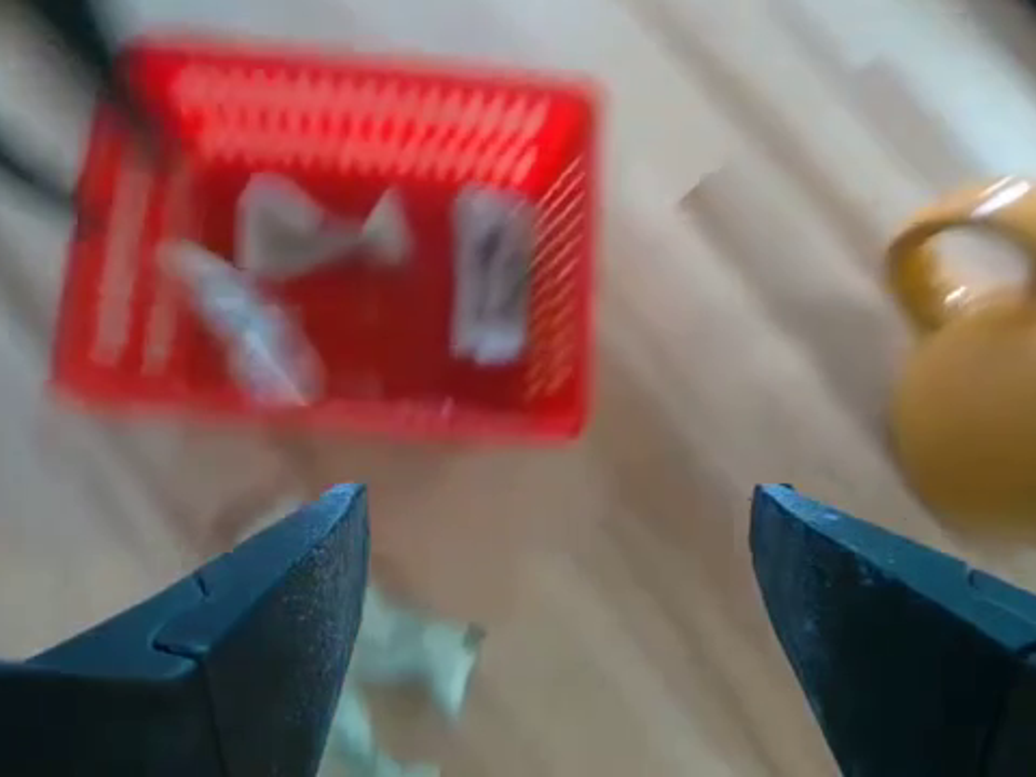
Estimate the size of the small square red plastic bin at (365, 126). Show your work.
True span ≈ 14.9 cm
Edges: (90, 218), (593, 264)
Apparent span = √((593 - 90)² + (264 - 218)²) = 505 px
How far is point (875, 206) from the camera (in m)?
0.283
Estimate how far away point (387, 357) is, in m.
0.257
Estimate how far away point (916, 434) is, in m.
0.258
